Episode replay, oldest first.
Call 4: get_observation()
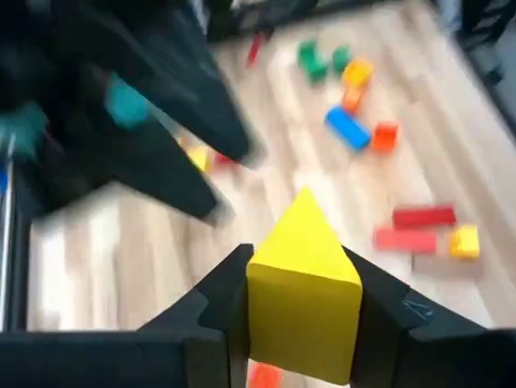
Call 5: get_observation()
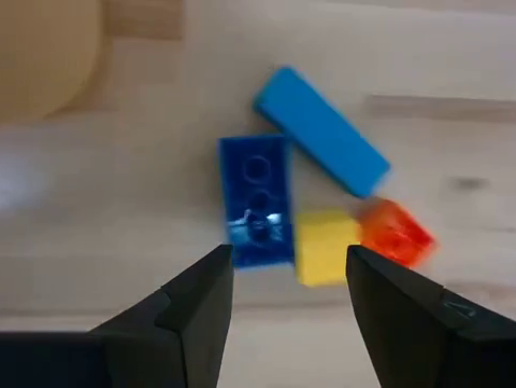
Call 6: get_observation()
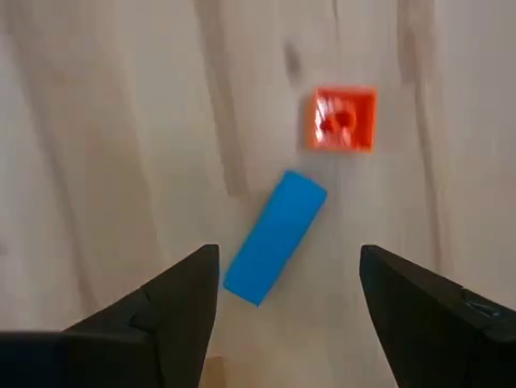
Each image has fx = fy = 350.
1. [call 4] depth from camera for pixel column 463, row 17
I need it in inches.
27.0 inches
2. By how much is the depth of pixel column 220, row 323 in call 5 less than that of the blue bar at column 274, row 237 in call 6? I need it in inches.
4.1 inches
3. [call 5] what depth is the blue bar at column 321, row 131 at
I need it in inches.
6.8 inches
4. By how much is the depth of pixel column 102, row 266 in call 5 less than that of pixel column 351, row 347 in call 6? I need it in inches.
1.1 inches
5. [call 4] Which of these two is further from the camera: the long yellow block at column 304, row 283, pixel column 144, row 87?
pixel column 144, row 87
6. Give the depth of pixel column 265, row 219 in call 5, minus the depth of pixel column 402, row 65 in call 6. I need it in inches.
-1.1 inches
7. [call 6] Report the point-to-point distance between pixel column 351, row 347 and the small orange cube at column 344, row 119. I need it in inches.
5.5 inches
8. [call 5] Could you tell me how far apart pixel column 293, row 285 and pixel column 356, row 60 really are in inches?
5.1 inches
